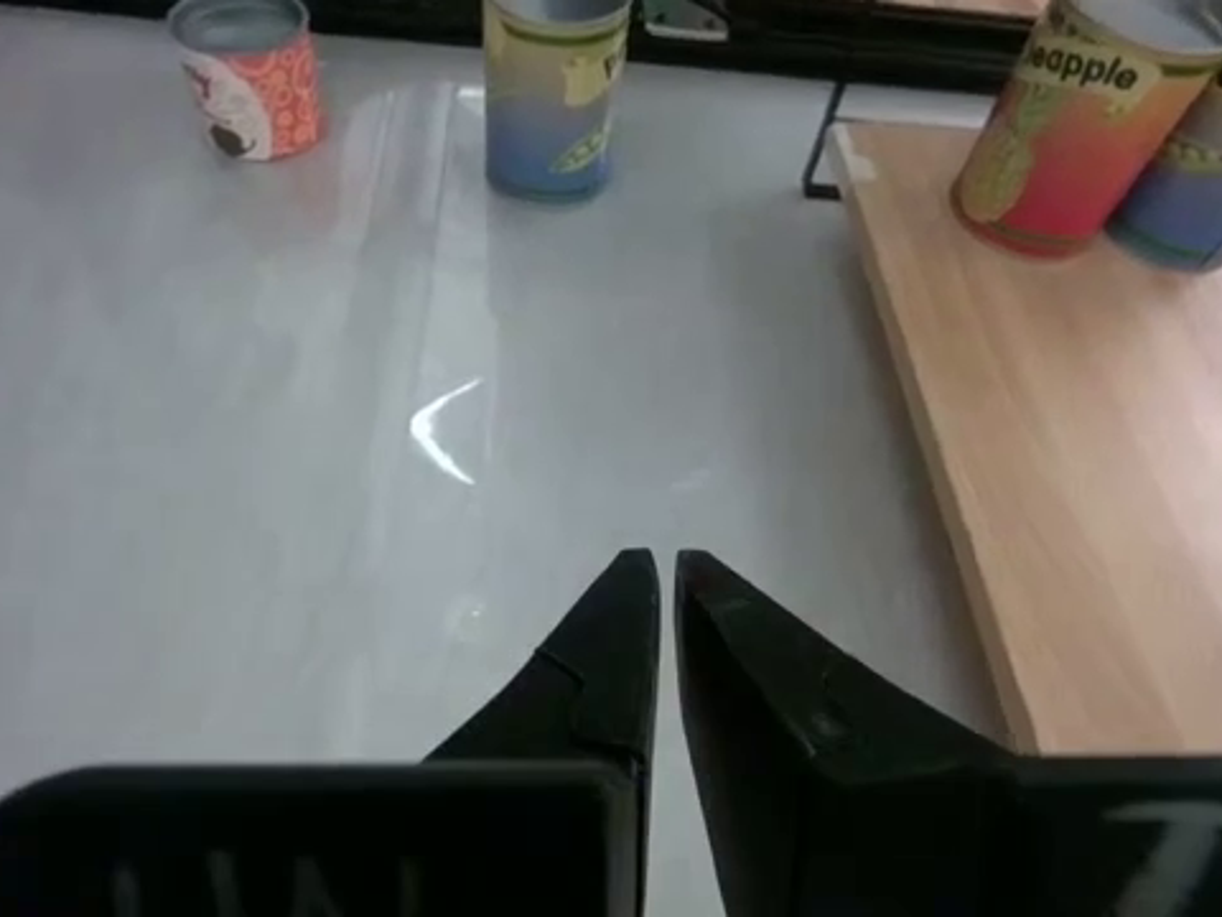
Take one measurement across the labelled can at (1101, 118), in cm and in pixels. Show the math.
Real size ≈ 6.3 cm
Opposite edges: (1022, 59), (1151, 155)
Size in the image = sqrt((1151 - 1022)^2 + (155 - 59)^2) = 161 px
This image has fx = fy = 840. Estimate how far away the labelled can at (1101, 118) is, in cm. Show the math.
Distance from the camera = focal length * real size / size in the image = 840 * 6.3 / 161 = 32.9 cm
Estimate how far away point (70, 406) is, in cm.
33.3
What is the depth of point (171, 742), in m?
0.264
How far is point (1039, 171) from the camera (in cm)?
34.7
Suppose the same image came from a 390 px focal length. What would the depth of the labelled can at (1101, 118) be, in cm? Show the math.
Distance from the camera = focal length * real size / size in the image = 390 * 6.3 / 161 = 15.3 cm
